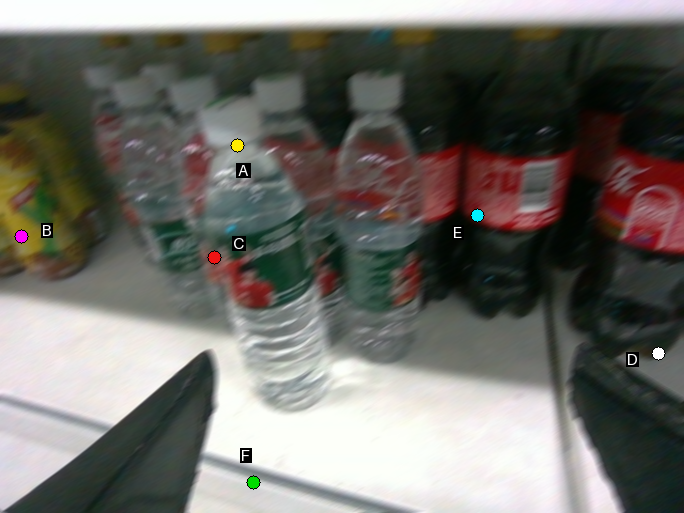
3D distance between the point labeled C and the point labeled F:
6 inches
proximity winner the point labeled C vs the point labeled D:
The point labeled C
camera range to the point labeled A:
9 inches
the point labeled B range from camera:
18 inches
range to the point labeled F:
12 inches
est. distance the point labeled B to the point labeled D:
24 inches
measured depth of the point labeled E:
13 inches
